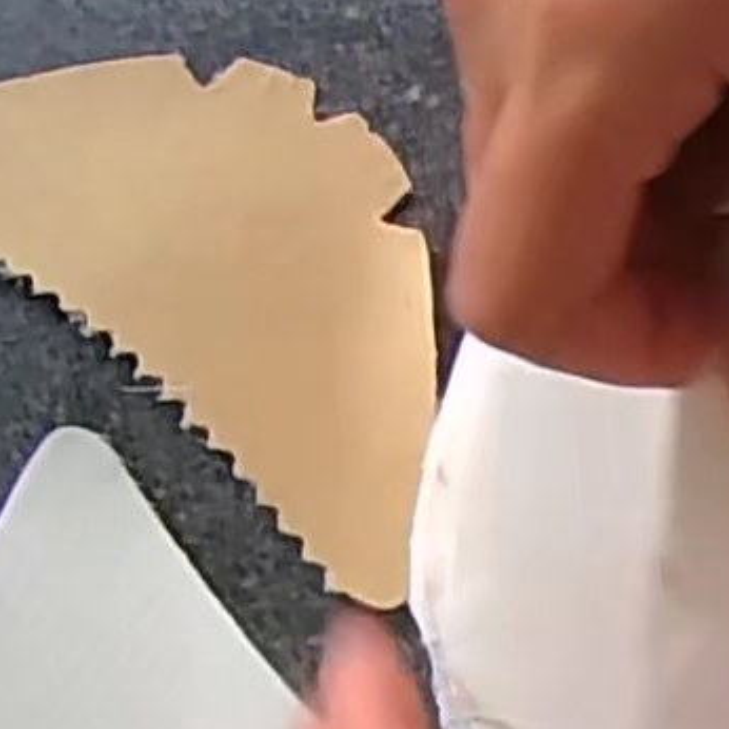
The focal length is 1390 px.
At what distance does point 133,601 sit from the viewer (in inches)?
10.50

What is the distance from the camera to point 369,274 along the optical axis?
0.287m

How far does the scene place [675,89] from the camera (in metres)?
0.177

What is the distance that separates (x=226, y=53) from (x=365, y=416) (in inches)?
3.59

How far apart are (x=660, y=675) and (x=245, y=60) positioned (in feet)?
0.548

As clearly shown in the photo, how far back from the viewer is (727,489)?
0.666ft

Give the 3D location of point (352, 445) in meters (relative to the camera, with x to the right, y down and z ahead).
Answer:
(-0.002, 0.016, 0.275)

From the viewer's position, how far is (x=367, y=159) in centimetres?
29.7

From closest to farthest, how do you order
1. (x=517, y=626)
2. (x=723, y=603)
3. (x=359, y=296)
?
(x=723, y=603), (x=517, y=626), (x=359, y=296)

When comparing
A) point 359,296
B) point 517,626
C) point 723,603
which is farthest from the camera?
point 359,296

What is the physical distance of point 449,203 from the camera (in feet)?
0.968

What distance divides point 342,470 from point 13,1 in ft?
0.449

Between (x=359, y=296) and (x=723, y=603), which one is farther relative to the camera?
(x=359, y=296)

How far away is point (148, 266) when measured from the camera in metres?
0.287

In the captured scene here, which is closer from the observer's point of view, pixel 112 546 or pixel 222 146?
pixel 112 546

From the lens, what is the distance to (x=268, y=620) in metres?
0.268

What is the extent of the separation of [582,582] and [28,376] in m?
0.118

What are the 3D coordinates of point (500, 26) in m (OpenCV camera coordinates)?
(0.019, -0.046, 0.187)

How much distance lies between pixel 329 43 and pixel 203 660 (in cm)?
13.6

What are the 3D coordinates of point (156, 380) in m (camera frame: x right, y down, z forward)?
(-0.042, 0.003, 0.280)

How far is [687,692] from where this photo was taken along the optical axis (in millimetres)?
199

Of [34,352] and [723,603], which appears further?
[34,352]

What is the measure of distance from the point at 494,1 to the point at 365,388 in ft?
0.350
